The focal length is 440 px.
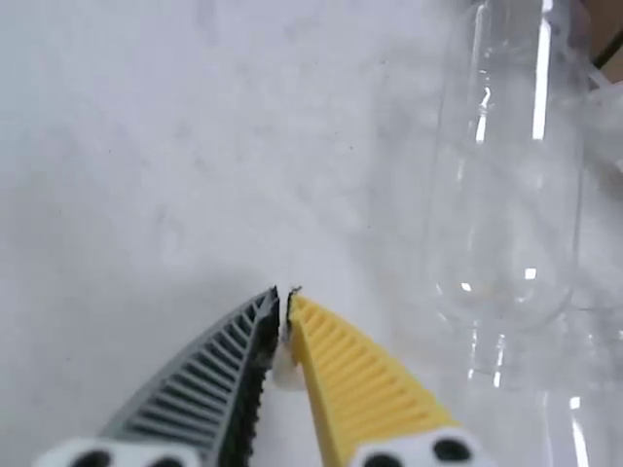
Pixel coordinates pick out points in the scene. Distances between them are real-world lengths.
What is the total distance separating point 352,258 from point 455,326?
0.039 m

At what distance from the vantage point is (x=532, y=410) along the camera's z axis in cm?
13.2

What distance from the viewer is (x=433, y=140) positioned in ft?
0.514

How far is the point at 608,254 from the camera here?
0.459ft

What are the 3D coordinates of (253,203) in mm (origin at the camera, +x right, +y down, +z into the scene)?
(-21, -12, 159)

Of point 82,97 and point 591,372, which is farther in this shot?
point 82,97

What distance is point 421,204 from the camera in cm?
15.1

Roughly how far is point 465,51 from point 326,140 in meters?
0.062

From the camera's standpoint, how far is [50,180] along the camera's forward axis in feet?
0.561

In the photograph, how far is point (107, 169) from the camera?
0.169 m

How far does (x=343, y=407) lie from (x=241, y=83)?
130 millimetres

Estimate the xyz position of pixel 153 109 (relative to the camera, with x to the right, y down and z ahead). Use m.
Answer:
(-0.062, -0.050, 0.174)

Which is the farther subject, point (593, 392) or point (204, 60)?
point (204, 60)

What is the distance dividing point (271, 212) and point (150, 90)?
0.073m

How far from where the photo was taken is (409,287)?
14.5 centimetres

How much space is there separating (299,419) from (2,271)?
122 mm

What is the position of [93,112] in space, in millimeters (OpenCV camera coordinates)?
(-87, -50, 176)

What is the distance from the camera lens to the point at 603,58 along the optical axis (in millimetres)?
154

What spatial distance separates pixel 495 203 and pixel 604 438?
0.077 metres

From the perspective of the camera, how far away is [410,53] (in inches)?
6.55
